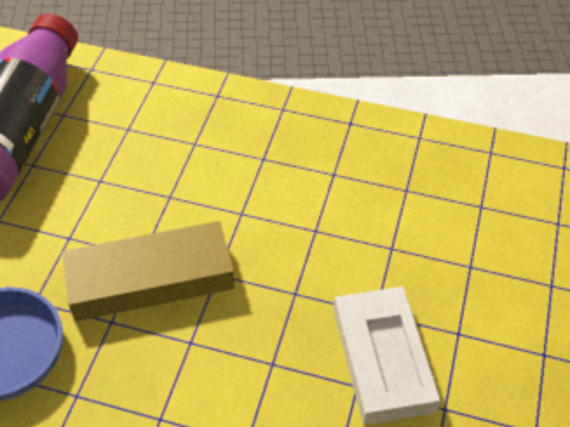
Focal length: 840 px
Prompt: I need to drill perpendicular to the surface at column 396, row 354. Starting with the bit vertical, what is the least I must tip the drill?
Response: 0°.

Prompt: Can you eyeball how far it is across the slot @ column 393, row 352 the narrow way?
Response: 2 cm.

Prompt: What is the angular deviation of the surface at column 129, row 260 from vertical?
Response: 90°.

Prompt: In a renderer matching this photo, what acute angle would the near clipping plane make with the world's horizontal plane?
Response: 38°.

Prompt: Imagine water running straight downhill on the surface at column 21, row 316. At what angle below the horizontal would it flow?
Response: 1°.

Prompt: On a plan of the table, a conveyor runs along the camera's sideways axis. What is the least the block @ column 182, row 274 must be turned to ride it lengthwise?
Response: 14°.

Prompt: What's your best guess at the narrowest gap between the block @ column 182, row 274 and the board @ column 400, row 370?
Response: 5 cm.

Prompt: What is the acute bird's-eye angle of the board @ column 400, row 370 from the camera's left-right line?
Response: 79°.

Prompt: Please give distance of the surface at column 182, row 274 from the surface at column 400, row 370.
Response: 12 cm.

